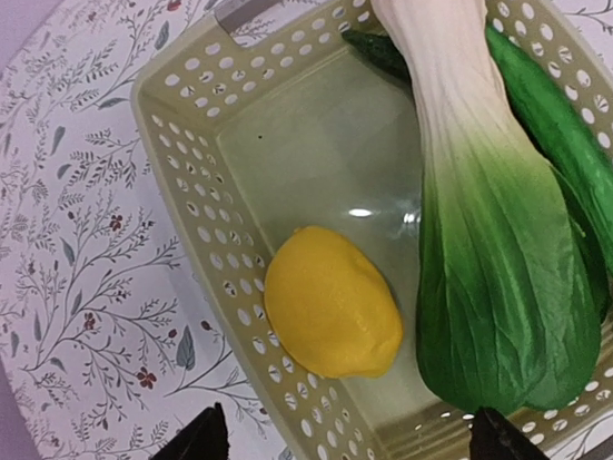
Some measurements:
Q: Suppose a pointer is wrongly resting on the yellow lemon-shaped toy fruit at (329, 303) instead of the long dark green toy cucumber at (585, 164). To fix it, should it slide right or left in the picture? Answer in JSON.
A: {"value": "right"}
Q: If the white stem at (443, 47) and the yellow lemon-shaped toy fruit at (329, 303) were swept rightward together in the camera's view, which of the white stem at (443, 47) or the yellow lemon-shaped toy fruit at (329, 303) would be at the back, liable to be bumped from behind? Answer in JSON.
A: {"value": "the yellow lemon-shaped toy fruit"}
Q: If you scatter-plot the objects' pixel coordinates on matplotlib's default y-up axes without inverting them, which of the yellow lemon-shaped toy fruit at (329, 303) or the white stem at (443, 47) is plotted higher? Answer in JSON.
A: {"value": "the yellow lemon-shaped toy fruit"}
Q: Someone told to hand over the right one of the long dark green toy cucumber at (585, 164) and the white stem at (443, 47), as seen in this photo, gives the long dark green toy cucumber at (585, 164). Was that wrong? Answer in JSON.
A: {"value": "no"}
